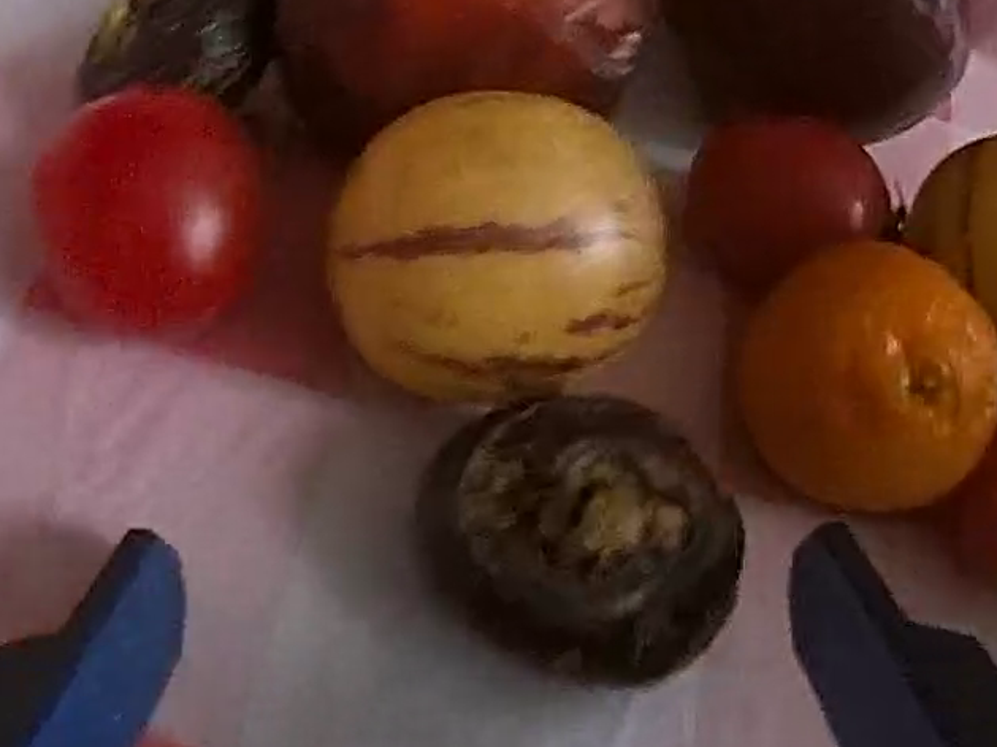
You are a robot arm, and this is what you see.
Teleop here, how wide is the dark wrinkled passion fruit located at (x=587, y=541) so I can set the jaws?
Roughly 1.6 in.
